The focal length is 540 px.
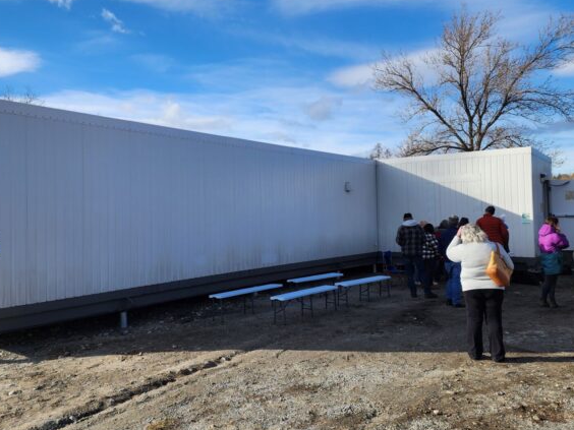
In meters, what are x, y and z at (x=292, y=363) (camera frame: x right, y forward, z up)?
(0.06, 6.26, -1.70)

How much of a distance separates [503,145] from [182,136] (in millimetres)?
19116

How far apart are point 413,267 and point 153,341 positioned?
5808 millimetres

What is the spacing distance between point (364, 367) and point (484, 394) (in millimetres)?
1317

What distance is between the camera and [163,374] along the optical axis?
5.85 metres

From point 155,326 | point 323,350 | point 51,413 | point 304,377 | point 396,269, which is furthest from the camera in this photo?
point 396,269

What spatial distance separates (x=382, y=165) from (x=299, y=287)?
191 inches

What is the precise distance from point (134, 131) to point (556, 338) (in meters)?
6.60

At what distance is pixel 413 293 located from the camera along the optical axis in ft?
35.4

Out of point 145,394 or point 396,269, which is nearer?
point 145,394

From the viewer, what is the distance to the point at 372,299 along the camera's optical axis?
10759 mm

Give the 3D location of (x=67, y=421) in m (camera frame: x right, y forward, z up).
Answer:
(-1.90, 4.58, -1.79)

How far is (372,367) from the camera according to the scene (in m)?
6.06

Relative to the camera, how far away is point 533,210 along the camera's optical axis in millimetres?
12836

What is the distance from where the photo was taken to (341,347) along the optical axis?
22.9 feet

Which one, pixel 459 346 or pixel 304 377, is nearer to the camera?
pixel 304 377

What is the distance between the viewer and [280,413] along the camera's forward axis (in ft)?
15.4

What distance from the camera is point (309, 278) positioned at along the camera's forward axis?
1093cm

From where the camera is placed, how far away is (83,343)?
24.0 feet

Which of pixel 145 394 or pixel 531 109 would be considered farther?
pixel 531 109

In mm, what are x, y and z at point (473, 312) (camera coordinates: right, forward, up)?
(2106, 6324, -1104)

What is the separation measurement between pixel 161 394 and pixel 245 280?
17.2 ft

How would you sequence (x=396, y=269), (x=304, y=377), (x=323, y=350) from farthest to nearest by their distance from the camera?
1. (x=396, y=269)
2. (x=323, y=350)
3. (x=304, y=377)
